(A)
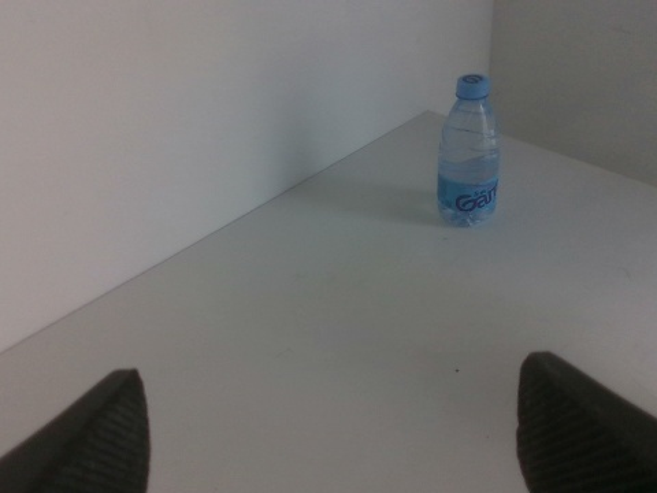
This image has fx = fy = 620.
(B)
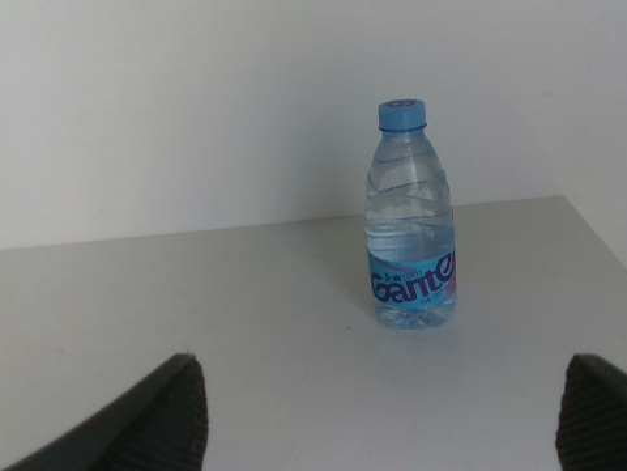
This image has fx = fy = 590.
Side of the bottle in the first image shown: right.
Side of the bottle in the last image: right.
